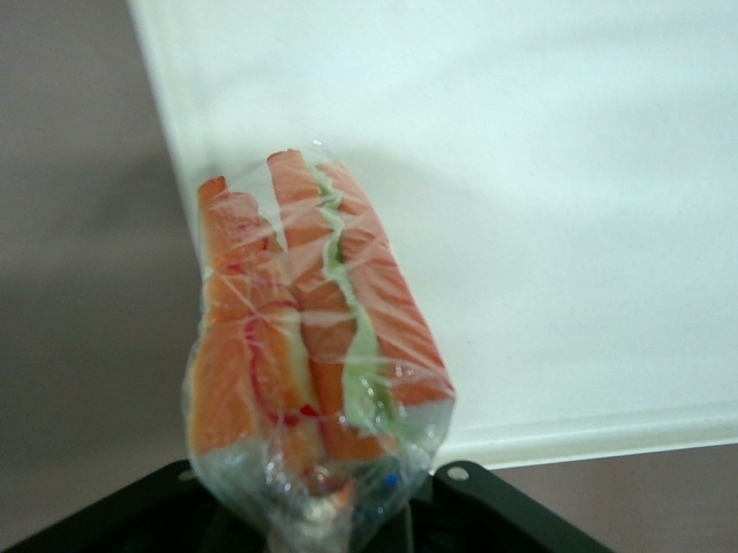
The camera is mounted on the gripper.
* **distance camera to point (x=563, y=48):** 7 in.
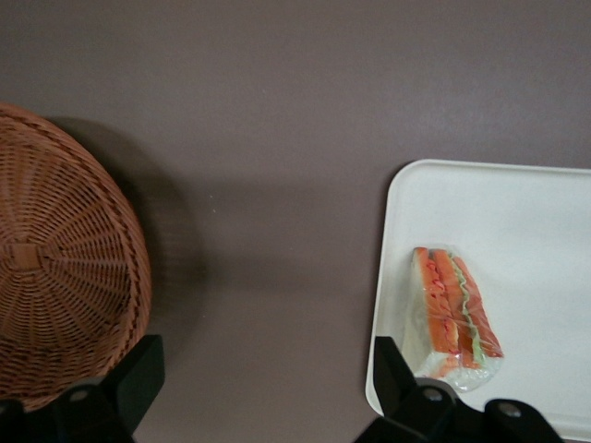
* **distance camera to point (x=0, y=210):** 14 in.
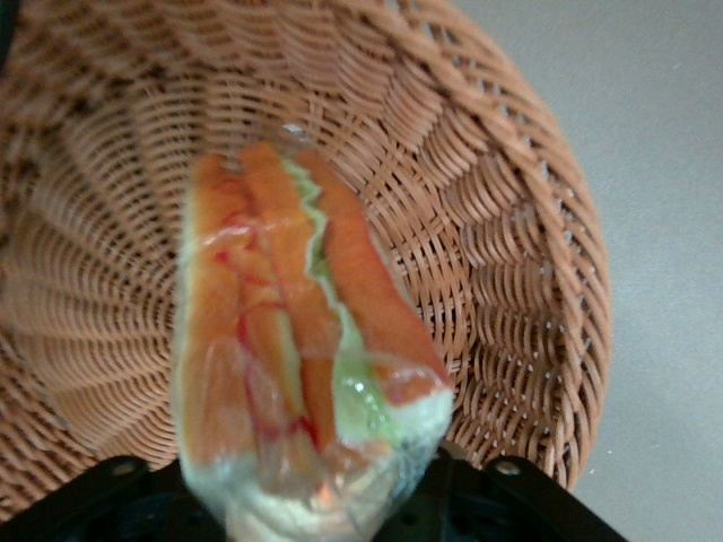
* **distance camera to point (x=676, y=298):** 8 in.
